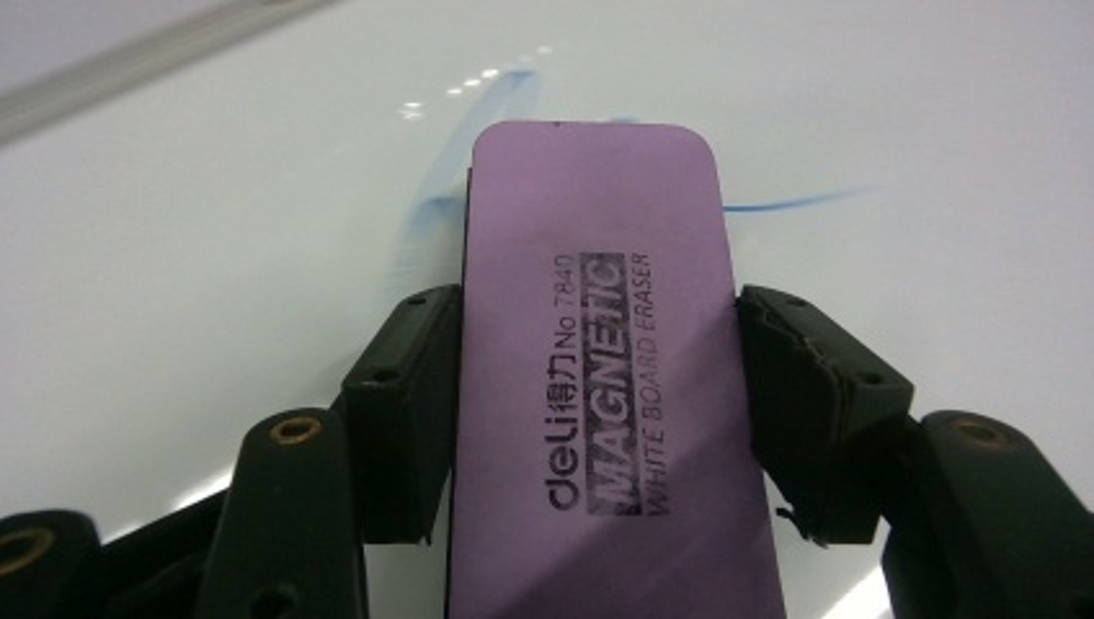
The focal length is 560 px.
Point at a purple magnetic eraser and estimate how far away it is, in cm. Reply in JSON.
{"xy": [612, 522], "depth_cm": 7.7}
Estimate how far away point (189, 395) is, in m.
0.12
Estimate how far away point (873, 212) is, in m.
0.15
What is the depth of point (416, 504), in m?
0.07
